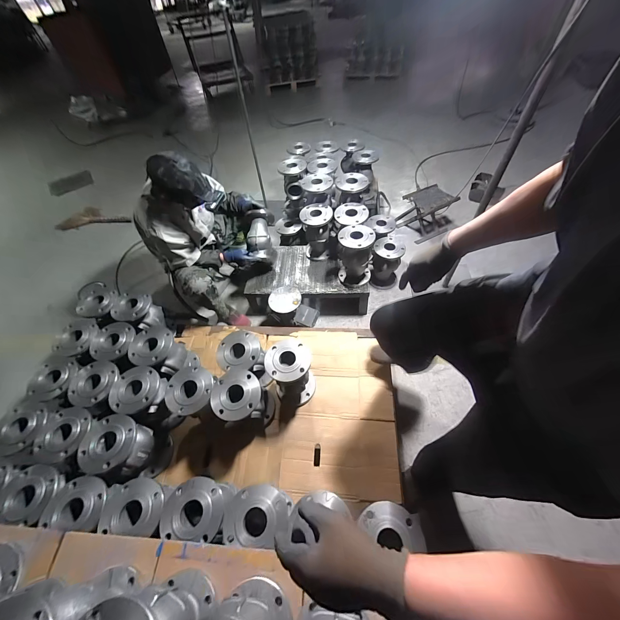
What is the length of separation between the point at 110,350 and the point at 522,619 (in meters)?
1.332

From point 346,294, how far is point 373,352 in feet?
1.360

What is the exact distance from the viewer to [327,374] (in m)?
1.242

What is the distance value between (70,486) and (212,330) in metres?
0.771

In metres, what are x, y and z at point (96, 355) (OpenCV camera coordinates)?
(-0.880, 0.187, 1.080)

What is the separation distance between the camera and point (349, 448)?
1.059m

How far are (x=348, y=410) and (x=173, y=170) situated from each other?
1200 millimetres

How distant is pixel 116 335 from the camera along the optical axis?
1109 mm

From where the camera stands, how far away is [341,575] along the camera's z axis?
0.987 feet

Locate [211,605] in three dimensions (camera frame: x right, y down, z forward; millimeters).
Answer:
(-232, 696, 617)

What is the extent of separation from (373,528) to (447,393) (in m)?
0.799

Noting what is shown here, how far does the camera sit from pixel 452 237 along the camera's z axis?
0.541m

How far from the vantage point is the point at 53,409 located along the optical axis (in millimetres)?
981

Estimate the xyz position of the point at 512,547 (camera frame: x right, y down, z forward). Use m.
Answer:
(0.731, 0.856, 0.945)

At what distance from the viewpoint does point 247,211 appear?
1492 mm

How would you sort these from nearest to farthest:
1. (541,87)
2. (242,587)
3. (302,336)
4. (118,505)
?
(242,587)
(118,505)
(541,87)
(302,336)

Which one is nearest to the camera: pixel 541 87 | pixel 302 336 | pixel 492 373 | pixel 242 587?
pixel 492 373

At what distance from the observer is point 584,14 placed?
2.385ft

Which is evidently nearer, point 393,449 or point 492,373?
point 492,373

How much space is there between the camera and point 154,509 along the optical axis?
2.489 ft

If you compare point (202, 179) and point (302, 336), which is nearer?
point (202, 179)

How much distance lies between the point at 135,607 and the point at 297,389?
26.74 inches

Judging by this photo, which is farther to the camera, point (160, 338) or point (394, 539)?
point (160, 338)
